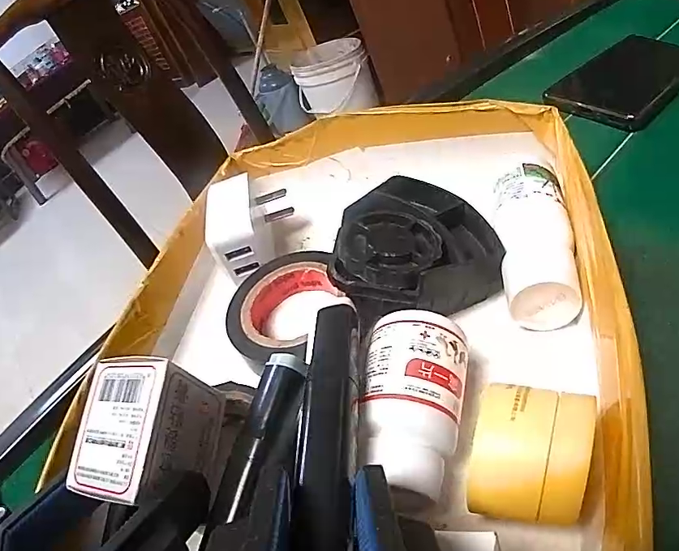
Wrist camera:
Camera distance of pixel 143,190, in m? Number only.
2.404
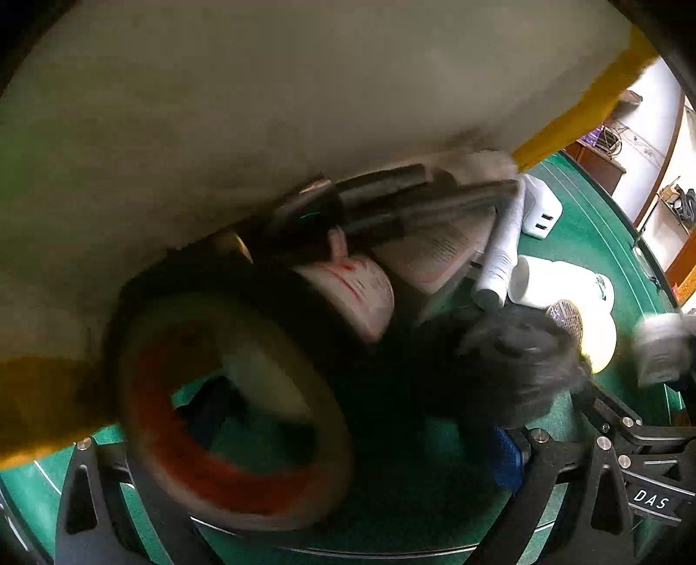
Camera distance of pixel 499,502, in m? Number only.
0.085
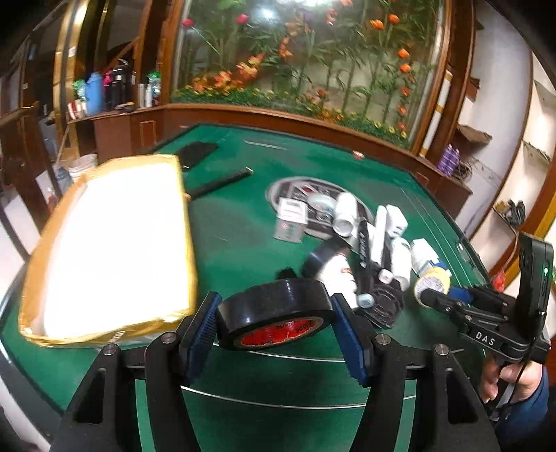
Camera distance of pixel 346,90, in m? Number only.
1.069
